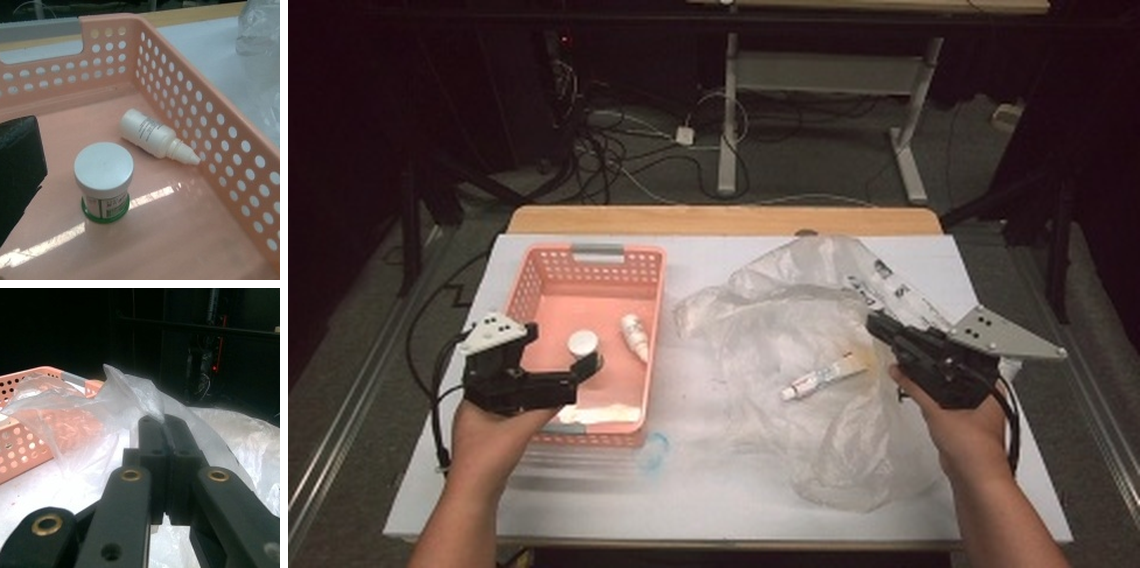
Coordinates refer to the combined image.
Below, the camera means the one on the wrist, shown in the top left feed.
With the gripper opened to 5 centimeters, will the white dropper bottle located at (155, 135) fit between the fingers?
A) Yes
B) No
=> A
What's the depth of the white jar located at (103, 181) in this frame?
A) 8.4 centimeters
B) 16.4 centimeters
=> B
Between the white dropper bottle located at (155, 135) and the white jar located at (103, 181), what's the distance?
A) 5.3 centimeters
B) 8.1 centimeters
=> B
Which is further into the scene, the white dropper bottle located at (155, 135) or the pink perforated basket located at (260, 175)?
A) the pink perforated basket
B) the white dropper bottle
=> B
